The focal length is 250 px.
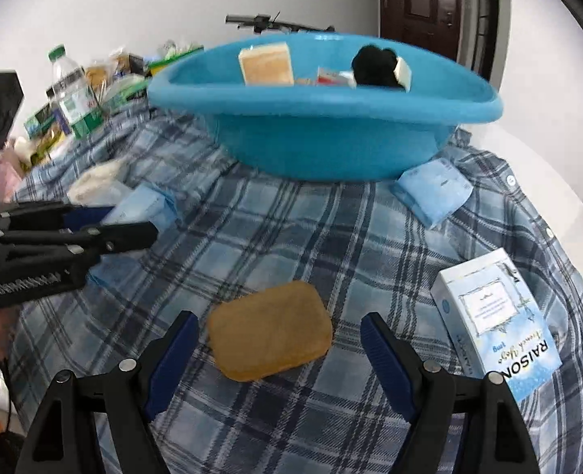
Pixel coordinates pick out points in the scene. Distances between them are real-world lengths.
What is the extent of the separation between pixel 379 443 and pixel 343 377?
44 millimetres

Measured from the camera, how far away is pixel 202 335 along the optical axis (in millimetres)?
132

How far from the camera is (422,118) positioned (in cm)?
9.5

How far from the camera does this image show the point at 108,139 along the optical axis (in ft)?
0.851

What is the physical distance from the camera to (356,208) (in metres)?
0.172

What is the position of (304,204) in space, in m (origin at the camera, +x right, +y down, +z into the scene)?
(0.010, -0.025, 0.190)

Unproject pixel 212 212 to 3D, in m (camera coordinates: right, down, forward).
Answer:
(-0.064, -0.020, 0.195)

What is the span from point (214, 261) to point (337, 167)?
0.352 feet

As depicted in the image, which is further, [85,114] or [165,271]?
[85,114]

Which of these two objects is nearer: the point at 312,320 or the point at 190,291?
the point at 312,320

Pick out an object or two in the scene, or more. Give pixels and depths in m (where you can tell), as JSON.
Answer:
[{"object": "white RAISON box", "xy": [494, 318]}, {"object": "orange sponge", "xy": [270, 334], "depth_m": 0.115}, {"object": "bottle", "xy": [71, 94]}]

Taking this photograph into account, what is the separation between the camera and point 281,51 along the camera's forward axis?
0.200m

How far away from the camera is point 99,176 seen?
0.218 m

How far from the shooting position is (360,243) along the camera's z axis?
0.515 feet

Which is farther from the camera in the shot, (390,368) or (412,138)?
(412,138)

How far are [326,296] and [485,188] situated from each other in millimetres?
183

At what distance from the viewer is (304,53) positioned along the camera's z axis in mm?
311

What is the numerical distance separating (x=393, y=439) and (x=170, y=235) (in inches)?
8.07
